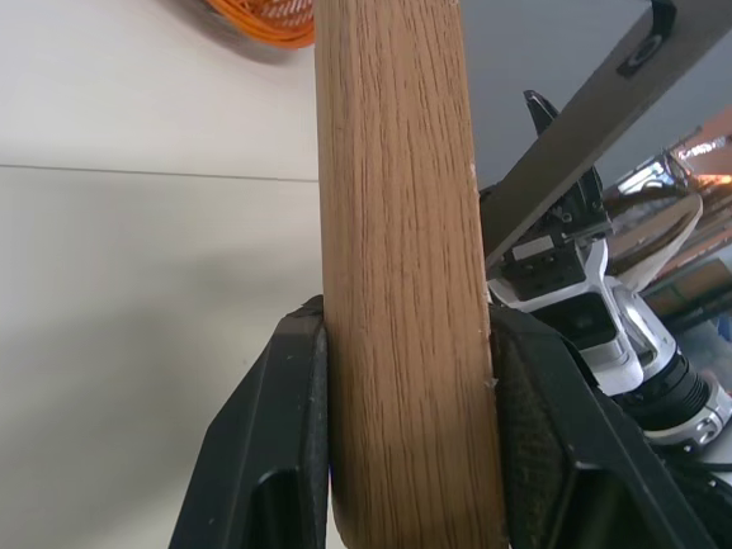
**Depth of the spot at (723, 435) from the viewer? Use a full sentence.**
In this image, the depth of the spot at (723, 435) is roughly 32.9 cm.

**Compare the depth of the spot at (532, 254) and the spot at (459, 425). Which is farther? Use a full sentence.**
Measured from the camera, the farther of the spot at (532, 254) and the spot at (459, 425) is the spot at (532, 254).

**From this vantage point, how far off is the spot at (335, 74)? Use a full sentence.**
Relative to the camera, the spot at (335, 74) sits at a depth of 9.6 cm.

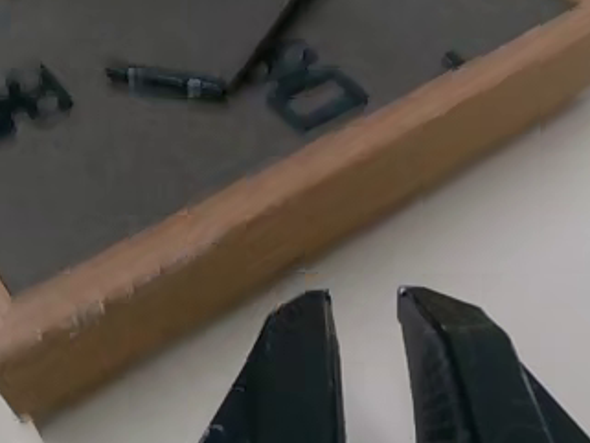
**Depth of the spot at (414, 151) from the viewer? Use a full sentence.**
In this image, the depth of the spot at (414, 151) is roughly 15.8 cm.

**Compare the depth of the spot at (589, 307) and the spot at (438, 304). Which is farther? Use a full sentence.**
Measured from the camera, the farther of the spot at (589, 307) and the spot at (438, 304) is the spot at (589, 307).

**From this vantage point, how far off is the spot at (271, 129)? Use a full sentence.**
Relative to the camera, the spot at (271, 129) sits at a depth of 15.3 cm.

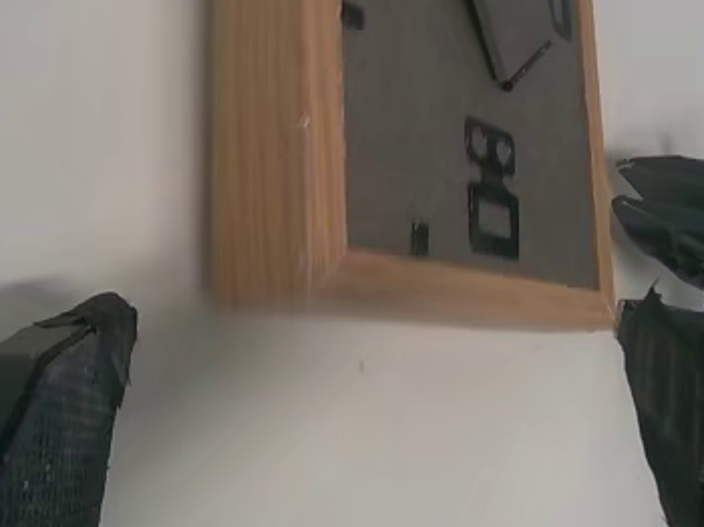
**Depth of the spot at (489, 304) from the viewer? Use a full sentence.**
In this image, the depth of the spot at (489, 304) is roughly 15.3 cm.

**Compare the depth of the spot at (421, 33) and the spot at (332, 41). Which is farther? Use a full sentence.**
Measured from the camera, the farther of the spot at (421, 33) and the spot at (332, 41) is the spot at (421, 33).

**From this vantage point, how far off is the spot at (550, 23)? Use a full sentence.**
Relative to the camera, the spot at (550, 23) sits at a depth of 19.1 cm.

